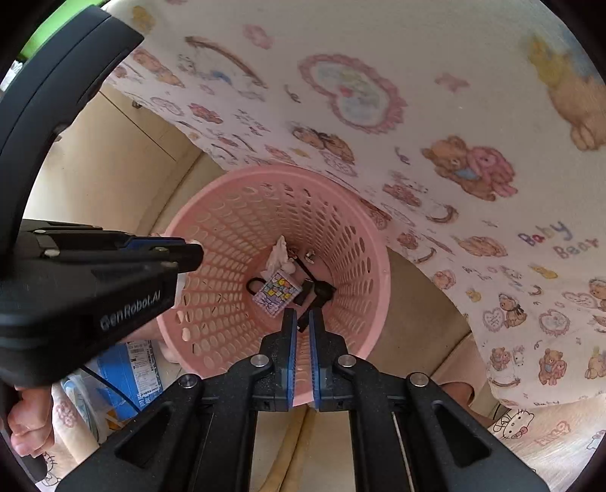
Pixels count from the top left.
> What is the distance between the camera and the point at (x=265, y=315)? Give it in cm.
Around 41.0 cm.
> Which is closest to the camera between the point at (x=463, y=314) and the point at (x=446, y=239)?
The point at (x=446, y=239).
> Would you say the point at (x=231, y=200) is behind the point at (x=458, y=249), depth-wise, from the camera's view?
Yes.
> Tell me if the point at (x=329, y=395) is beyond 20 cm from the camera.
No.
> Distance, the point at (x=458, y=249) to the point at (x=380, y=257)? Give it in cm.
Around 7.2 cm.
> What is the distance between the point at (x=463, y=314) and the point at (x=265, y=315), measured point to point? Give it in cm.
Around 32.2 cm.
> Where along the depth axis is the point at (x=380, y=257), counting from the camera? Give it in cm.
Around 19.9 cm.
